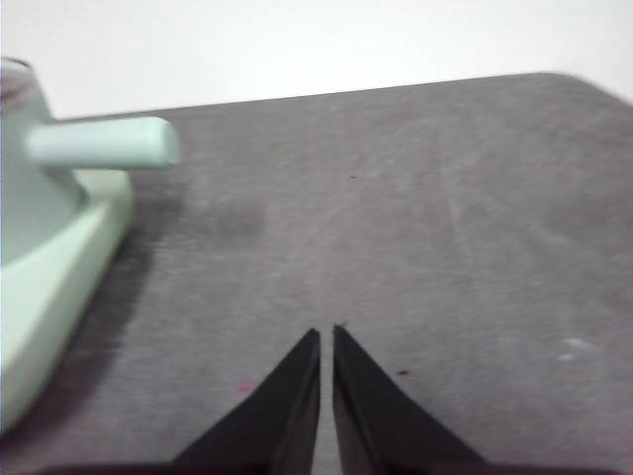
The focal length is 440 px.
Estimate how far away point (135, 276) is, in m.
0.338
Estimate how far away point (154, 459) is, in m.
0.217
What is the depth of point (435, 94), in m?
0.638
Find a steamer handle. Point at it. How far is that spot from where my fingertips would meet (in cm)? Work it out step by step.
Where the fingertips would meet: at (327, 343), depth ≈ 12.3 cm
Steamer handle: at (105, 143), depth ≈ 25.9 cm
Ahead = object depth − fingertip depth = 25.9 − 12.3 = 13.6 cm
Right of the fingertips ≈ -12.8 cm
Down from the fingertips ≈ -8.3 cm
Distance = √(ahead² + right² + down²) = √(13.6² + (-12.8)² + (-8.3)²) = 20.4 cm
